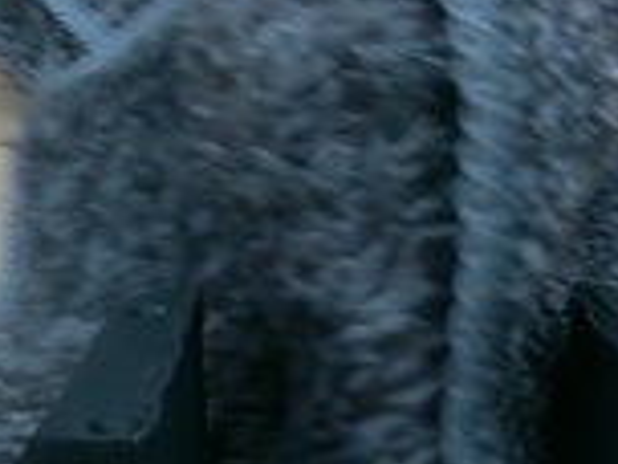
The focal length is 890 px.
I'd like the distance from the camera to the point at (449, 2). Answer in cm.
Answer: 9.2 cm
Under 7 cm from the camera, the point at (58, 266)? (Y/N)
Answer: N
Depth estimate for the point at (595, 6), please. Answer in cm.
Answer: 10.1 cm
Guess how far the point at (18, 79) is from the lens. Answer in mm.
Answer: 172 mm
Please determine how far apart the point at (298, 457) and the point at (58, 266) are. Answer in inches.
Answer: 2.1 in
